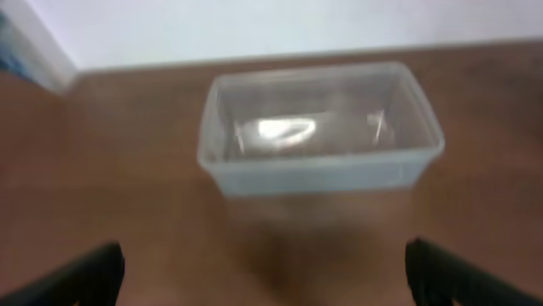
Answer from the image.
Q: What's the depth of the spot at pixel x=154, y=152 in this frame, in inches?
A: Approx. 20.5 inches.
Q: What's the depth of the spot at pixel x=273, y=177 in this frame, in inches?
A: Approx. 15.2 inches.
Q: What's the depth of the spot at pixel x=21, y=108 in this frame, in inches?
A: Approx. 25.4 inches.
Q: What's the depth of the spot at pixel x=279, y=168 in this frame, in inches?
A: Approx. 14.4 inches.
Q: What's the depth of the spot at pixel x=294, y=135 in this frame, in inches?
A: Approx. 20.0 inches.
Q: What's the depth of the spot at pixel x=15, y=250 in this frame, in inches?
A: Approx. 16.8 inches.
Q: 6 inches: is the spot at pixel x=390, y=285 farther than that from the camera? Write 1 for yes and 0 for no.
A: 1
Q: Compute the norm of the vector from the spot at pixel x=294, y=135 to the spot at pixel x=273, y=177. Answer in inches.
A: Approx. 5.7 inches.
